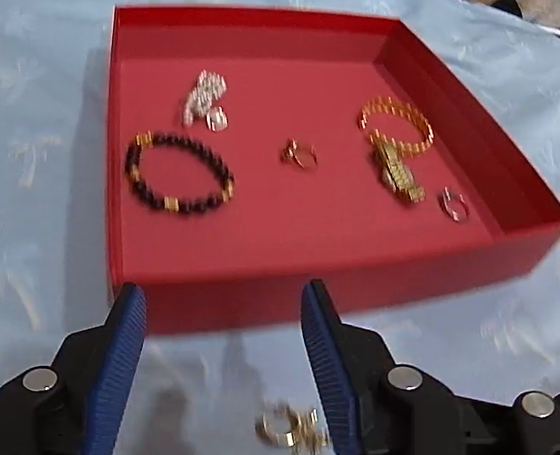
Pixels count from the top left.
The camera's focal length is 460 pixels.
Input: nearer the camera? the point at (349, 31) or the point at (69, 220)
Output: the point at (69, 220)
Input: Could you estimate how far the point at (81, 195) is from the camera?
Output: approx. 23.5 cm
Input: I need to know if the point at (307, 104) is closer than 17 cm to the camera. Return a boolean.
Output: false
Input: which one is more distant the point at (508, 297) or the point at (359, 363)
Output: the point at (508, 297)
Input: What distance is the point at (529, 404) from the camera at?
Output: approx. 7.3 cm
